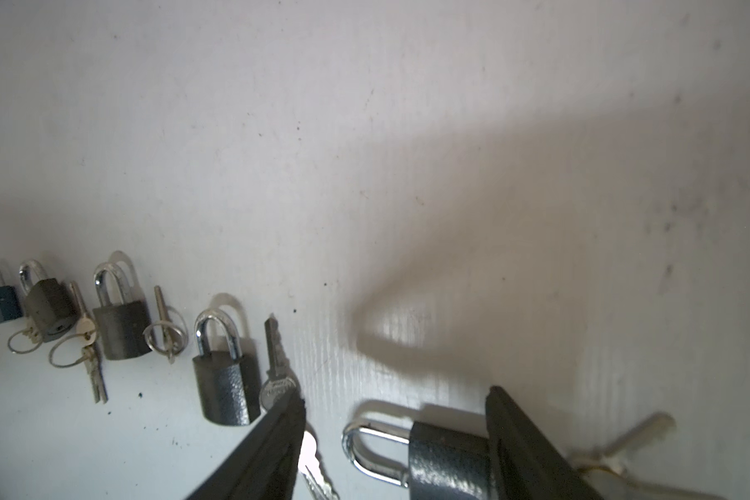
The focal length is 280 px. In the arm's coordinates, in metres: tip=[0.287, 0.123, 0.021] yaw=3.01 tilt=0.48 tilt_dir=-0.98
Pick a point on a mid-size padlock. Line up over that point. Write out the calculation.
Mid-size padlock: pixel (123, 320)
Spot straight below the gripper: (405, 377)
Offset right in the image ≈ -0.158 m
Offset up in the image ≈ 0.004 m
Image right, in the arm's axes = (cos(yaw), sin(yaw)) = (cos(3.01), sin(3.01)) = (-0.991, 0.131)
Image up, in the arm's axes = (-sin(yaw), cos(yaw)) = (-0.131, -0.991)
Move = offset right · image right + offset up · image up = -0.158 · (-0.991, 0.131) + 0.004 · (-0.131, -0.991) = (0.156, -0.025) m
Goal = tip + move = (0.287, 0.123) + (0.156, -0.025) = (0.443, 0.098) m
Length of the move = √(0.156² + (-0.025)²) = 0.158 m
Lined up to begin with (within 0.02 m)? 0.158 ≥ 0.02, so no
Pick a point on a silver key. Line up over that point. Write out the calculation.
Silver key: pixel (273, 388)
Spot straight below the gripper: (405, 377)
Offset right in the image ≈ -0.064 m
Offset up in the image ≈ -0.017 m
Image right, in the arm's axes = (cos(yaw), sin(yaw)) = (cos(3.01), sin(3.01)) = (-0.991, 0.131)
Image up, in the arm's axes = (-sin(yaw), cos(yaw)) = (-0.131, -0.991)
Move = offset right · image right + offset up · image up = -0.064 · (-0.991, 0.131) + (-0.017) · (-0.131, -0.991) = (0.066, 0.008) m
Goal = tip + move = (0.287, 0.123) + (0.066, 0.008) = (0.353, 0.131) m
Length of the move = √(0.066² + 0.008²) = 0.066 m
Lined up to begin with (within 0.02 m)? 0.066 ≥ 0.02, so no
